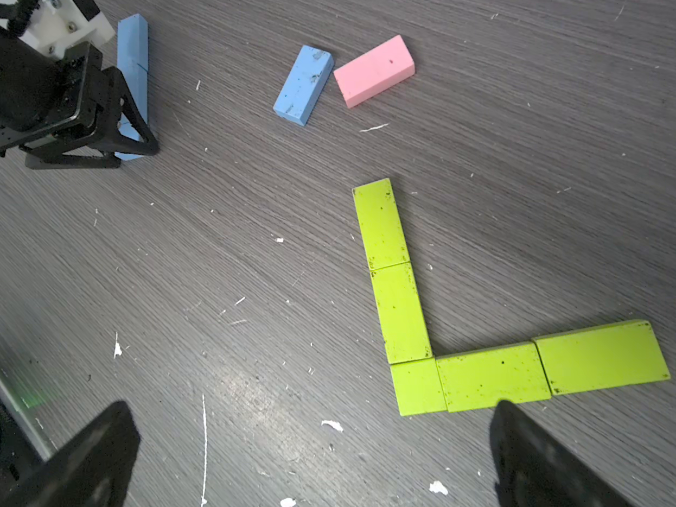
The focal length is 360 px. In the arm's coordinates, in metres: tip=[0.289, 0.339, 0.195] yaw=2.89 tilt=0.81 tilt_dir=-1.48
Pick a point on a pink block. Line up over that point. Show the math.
Pink block: at (374, 72)
Spot straight below the gripper: (401, 361)
Error right in the image ≈ -0.010 m
Error up in the image ≈ 0.205 m
Image right, in the arm's axes = (cos(yaw), sin(yaw)) = (cos(2.89), sin(2.89)) = (-0.969, 0.249)
Image up, in the arm's axes = (-sin(yaw), cos(yaw)) = (-0.249, -0.969)
Move = error right × image right + error up × image up = -0.010 × (-0.969, 0.249) + 0.205 × (-0.249, -0.969) = (-0.041, -0.201) m
Target = tip + move = (0.289, 0.339) + (-0.041, -0.201) = (0.248, 0.138) m
Distance to move = √((-0.041)² + (-0.201)²) = 0.205 m
Lined up before moving (within 0.02 m)? 0.205 ≥ 0.02, so no
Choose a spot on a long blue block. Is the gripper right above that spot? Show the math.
Long blue block: at (132, 33)
Spot straight below the gripper: (401, 361)
Error right in the image ≈ -0.269 m
Error up in the image ≈ 0.300 m
Image right, in the arm's axes = (cos(yaw), sin(yaw)) = (cos(2.89), sin(2.89)) = (-0.969, 0.249)
Image up, in the arm's axes = (-sin(yaw), cos(yaw)) = (-0.249, -0.969)
Move = error right × image right + error up × image up = -0.269 × (-0.969, 0.249) + 0.300 × (-0.249, -0.969) = (0.186, -0.358) m
Target = tip + move = (0.289, 0.339) + (0.186, -0.358) = (0.475, -0.019) m
Distance to move = √(0.186² + (-0.358)²) = 0.403 m
Lined up (within 0.02 m)? 0.403 ≥ 0.02, so no
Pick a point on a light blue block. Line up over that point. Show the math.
Light blue block: at (312, 67)
Spot straight below the gripper: (401, 361)
Error right in the image ≈ -0.063 m
Error up in the image ≈ 0.220 m
Image right, in the arm's axes = (cos(yaw), sin(yaw)) = (cos(2.89), sin(2.89)) = (-0.969, 0.249)
Image up, in the arm's axes = (-sin(yaw), cos(yaw)) = (-0.249, -0.969)
Move = error right × image right + error up × image up = -0.063 × (-0.969, 0.249) + 0.220 × (-0.249, -0.969) = (0.006, -0.229) m
Target = tip + move = (0.289, 0.339) + (0.006, -0.229) = (0.295, 0.110) m
Distance to move = √(0.006² + (-0.229)²) = 0.229 m
Lined up before moving (within 0.02 m)? 0.229 ≥ 0.02, so no
